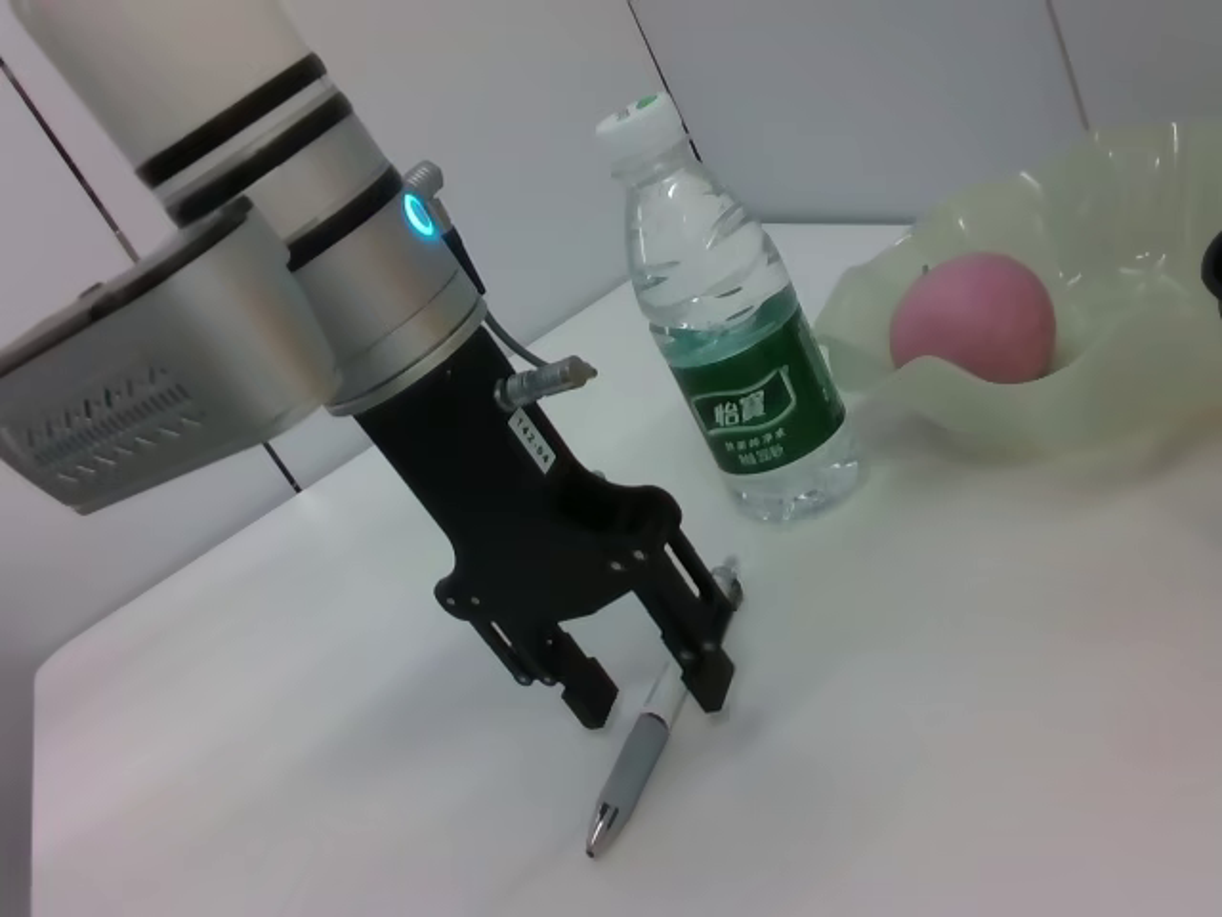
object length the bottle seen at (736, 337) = 17.9 cm
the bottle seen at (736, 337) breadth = 5.9 cm
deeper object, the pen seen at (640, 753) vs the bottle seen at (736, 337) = the bottle
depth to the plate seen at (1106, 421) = 42.7 cm
